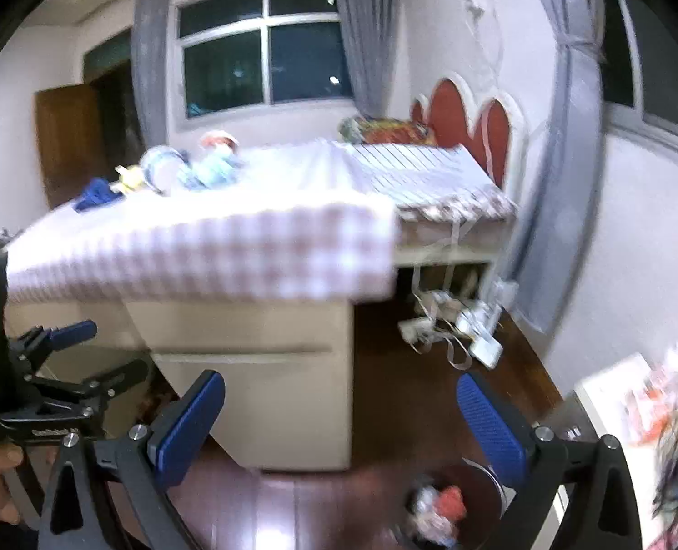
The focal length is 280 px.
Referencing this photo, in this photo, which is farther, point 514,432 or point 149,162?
point 149,162

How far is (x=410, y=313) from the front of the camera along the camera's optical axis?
4.074 feet

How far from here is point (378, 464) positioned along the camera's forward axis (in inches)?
26.57

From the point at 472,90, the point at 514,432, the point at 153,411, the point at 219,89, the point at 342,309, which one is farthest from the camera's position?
the point at 219,89

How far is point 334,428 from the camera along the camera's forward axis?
47.0 centimetres

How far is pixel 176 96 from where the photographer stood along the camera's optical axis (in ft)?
6.19

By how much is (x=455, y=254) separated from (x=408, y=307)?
345 mm

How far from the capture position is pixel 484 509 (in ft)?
1.41

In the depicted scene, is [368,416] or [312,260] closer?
[312,260]

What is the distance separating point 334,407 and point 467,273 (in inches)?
39.45

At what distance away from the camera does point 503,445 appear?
0.07 meters

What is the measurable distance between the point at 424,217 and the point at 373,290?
0.78 metres

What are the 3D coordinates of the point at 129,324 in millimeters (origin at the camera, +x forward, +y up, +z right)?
(300, -64, -288)

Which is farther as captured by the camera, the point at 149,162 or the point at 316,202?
the point at 149,162

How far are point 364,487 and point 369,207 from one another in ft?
2.48

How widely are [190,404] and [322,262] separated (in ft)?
0.62

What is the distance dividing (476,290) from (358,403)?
2.653ft

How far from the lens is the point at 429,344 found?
1077 mm

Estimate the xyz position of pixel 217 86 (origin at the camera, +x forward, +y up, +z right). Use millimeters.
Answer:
(1943, 1746, -1105)

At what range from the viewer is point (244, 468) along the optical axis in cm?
65.8

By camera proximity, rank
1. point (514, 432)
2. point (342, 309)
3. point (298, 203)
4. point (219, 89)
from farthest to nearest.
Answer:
point (219, 89)
point (342, 309)
point (298, 203)
point (514, 432)

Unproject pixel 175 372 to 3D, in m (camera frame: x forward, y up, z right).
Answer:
(0.350, -0.143, -0.247)

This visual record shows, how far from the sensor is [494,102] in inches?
35.30
